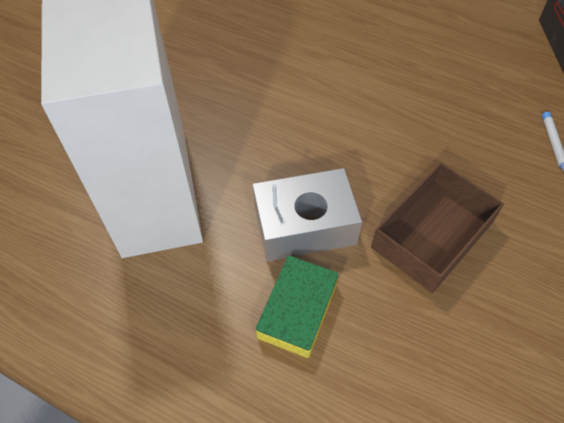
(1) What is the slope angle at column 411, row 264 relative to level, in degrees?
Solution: 90
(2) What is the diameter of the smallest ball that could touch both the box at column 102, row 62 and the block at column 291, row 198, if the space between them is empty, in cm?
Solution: 6.6
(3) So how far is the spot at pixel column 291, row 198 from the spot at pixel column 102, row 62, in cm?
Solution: 24.9
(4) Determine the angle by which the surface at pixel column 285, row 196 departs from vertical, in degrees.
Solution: 90
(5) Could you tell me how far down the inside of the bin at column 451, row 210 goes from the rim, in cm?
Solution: 3.8
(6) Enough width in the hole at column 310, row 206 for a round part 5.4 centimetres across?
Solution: nope
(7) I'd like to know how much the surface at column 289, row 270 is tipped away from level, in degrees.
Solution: 0
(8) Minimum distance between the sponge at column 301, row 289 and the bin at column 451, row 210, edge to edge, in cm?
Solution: 6.1
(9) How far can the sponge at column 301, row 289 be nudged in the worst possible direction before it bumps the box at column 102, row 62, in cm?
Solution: 10.1
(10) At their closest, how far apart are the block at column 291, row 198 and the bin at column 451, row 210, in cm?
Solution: 1.5
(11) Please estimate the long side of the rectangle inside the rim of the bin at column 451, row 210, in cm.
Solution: 11.8
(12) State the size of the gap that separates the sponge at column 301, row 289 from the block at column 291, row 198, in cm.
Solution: 1.2
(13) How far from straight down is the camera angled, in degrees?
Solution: 33
